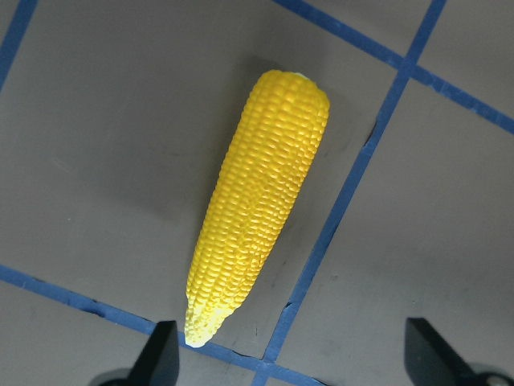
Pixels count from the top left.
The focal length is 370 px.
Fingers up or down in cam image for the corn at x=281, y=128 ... up
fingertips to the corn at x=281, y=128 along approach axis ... 5.8 cm
